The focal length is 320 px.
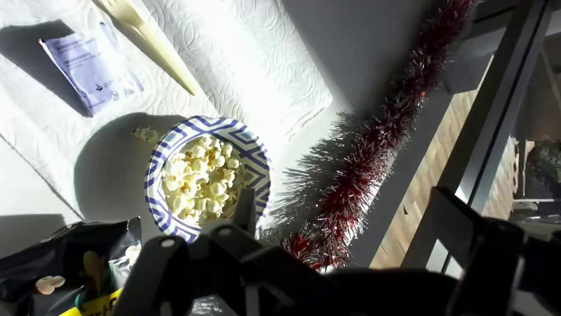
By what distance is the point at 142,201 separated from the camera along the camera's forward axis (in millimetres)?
337

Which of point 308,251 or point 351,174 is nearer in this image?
point 308,251

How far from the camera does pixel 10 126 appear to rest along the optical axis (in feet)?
0.905

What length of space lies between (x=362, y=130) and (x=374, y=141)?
2.7 cm

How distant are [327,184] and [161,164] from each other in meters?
0.255

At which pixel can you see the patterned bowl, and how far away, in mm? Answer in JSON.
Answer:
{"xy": [259, 171], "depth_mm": 386}

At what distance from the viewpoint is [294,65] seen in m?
0.458

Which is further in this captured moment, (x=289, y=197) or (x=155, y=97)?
(x=289, y=197)

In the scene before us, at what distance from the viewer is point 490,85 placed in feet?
2.542

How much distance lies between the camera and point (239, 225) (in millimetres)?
123

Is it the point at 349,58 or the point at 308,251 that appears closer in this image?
the point at 308,251

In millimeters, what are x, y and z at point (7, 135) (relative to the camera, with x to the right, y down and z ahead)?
(-235, -21, 274)

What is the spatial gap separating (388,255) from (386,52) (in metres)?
0.364

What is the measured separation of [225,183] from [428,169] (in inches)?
17.86

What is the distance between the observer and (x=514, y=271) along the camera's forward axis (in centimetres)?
8.7

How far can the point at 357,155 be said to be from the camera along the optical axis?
0.518 meters

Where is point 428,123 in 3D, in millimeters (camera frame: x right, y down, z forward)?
(297, -74, 655)

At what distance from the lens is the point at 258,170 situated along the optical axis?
386mm
